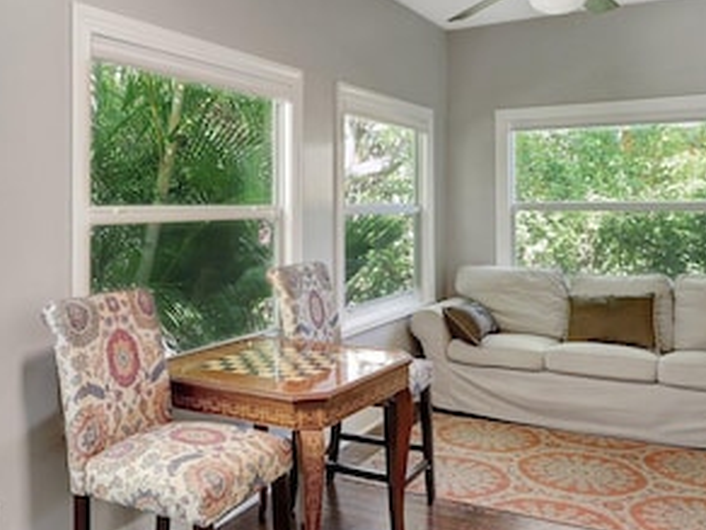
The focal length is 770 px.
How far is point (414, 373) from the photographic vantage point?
3.29 meters

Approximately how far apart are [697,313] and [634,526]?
177 centimetres

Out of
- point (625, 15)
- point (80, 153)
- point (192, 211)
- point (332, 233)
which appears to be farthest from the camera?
point (625, 15)

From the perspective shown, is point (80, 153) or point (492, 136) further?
point (492, 136)

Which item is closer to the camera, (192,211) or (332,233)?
(192,211)

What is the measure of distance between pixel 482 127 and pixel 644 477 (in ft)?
8.52

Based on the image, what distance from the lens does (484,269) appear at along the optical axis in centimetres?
520

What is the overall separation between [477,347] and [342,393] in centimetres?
243

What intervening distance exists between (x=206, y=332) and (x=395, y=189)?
2.10 metres

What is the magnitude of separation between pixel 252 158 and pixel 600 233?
9.09ft

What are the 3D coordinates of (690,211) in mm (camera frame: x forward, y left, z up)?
(5081, -2062, 353)

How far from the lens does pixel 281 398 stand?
2308mm

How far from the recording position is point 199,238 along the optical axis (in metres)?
3.11

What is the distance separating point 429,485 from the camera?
3.41 metres

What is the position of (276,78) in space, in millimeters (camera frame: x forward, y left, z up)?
(3410, 348, 844)

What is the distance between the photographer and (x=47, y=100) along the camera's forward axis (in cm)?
223

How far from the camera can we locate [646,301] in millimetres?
4766

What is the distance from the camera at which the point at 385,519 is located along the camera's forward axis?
3.29 m

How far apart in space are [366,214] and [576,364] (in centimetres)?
140

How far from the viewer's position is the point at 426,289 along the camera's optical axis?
5.36 meters

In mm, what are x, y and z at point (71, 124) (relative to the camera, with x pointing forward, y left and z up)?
(2326, 891, 443)

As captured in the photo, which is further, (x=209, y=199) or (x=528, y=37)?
(x=528, y=37)

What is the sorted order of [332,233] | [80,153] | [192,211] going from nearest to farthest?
1. [80,153]
2. [192,211]
3. [332,233]
